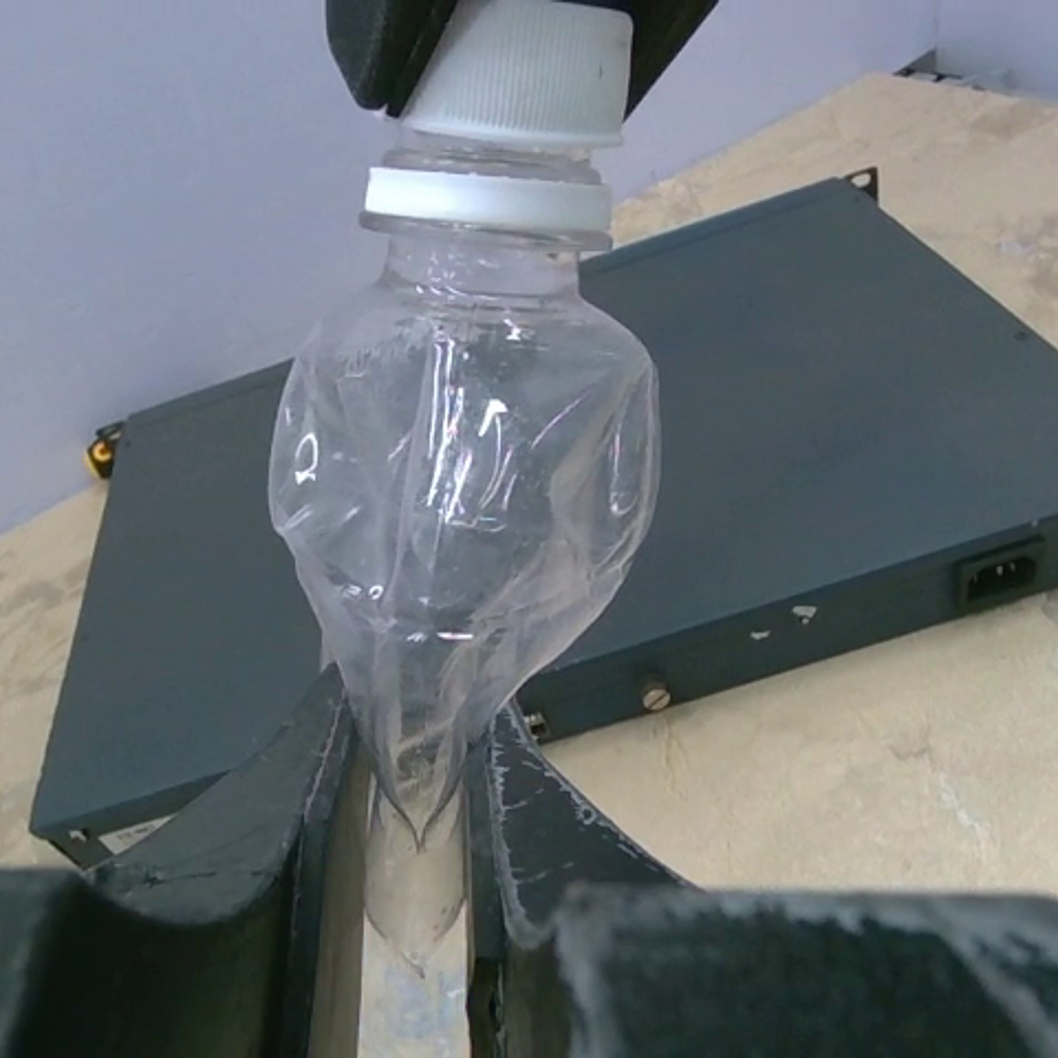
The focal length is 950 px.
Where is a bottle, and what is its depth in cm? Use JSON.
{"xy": [463, 435], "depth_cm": 11.2}
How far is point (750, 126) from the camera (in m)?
0.714
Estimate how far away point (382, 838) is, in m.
0.120
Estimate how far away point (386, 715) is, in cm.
11.4
